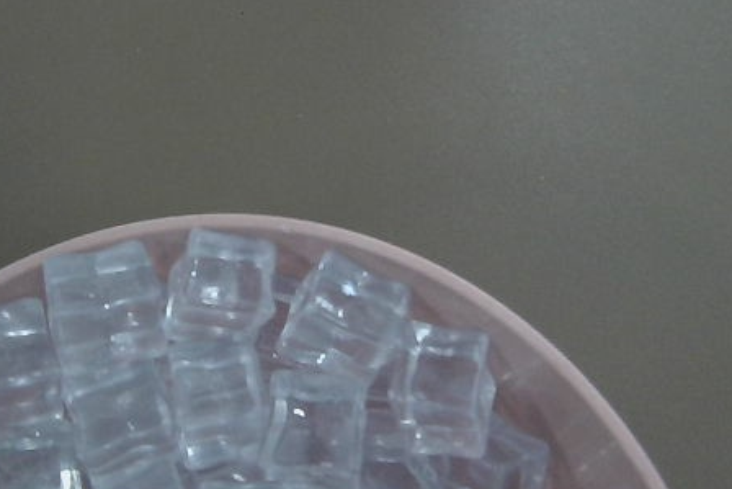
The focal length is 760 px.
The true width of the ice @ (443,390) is 0.023 meters.
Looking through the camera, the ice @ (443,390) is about 0.173 meters away.
